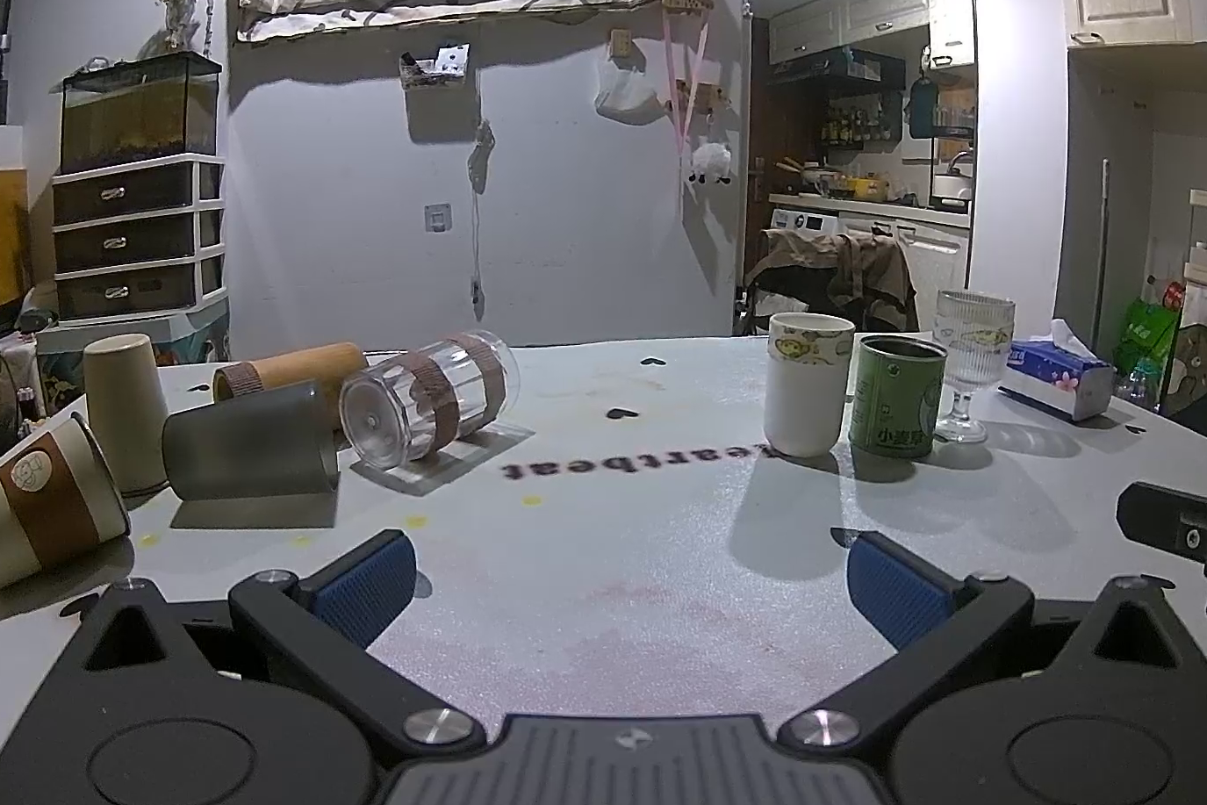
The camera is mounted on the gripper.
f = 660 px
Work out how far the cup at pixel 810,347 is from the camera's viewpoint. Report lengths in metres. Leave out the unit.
0.45
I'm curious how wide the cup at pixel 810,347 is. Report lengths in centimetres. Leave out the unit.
6
